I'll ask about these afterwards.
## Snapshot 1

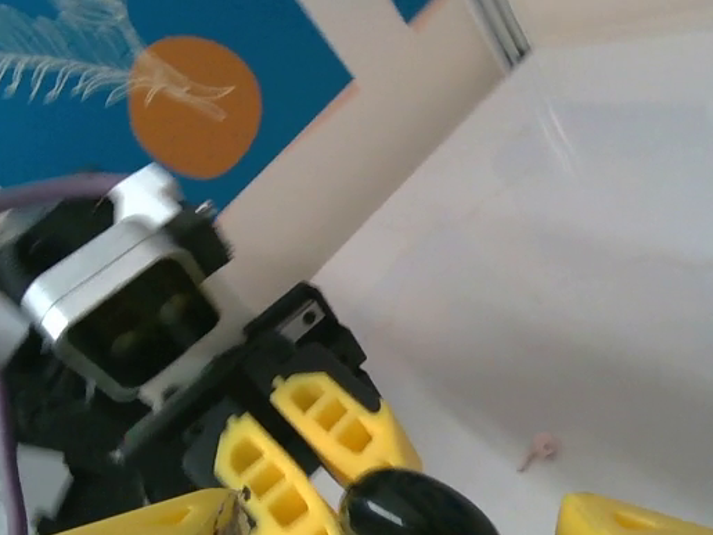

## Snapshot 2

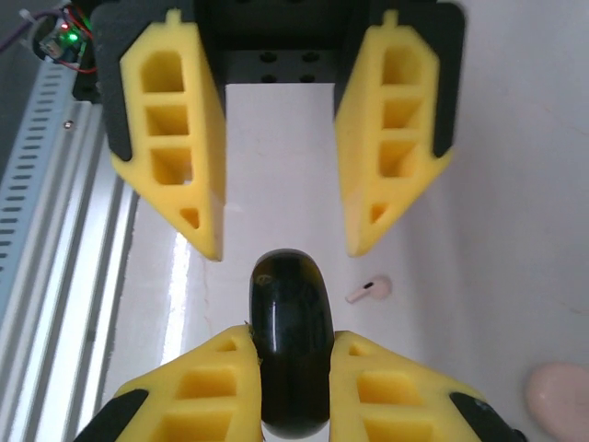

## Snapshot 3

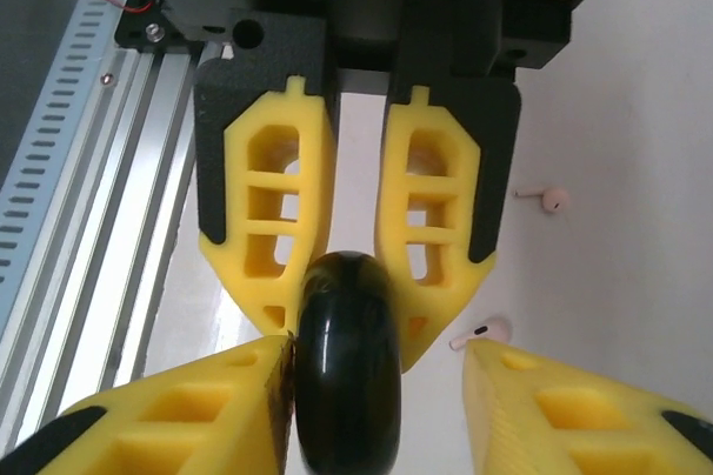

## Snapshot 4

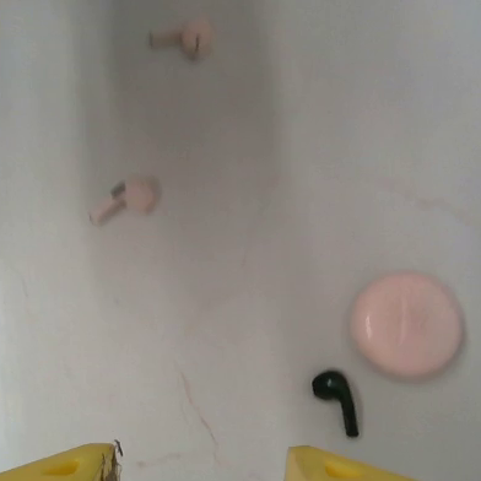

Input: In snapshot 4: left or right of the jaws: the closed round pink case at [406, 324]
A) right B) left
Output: A)
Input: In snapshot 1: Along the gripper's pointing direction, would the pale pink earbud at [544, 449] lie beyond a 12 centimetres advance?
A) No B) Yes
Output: B)
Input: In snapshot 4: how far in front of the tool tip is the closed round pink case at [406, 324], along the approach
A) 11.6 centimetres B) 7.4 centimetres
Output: A)
